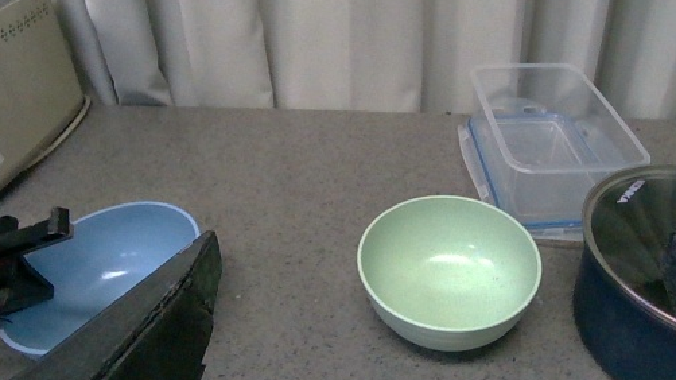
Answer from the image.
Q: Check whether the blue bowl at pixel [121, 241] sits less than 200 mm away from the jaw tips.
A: Nope
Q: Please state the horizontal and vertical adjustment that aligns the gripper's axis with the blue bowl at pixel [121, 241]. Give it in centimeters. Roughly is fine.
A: The alignment correction needed for the blue bowl at pixel [121, 241] in gripper coordinates is 22 cm left and 23 cm down.
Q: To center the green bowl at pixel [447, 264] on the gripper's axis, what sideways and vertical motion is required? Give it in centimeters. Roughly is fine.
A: The sideways and vertical offset from the gripper's axis to the green bowl at pixel [447, 264] is 4 cm right and 26 cm down.
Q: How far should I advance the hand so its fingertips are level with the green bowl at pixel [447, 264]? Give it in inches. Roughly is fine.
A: The green bowl at pixel [447, 264]: 10 in.
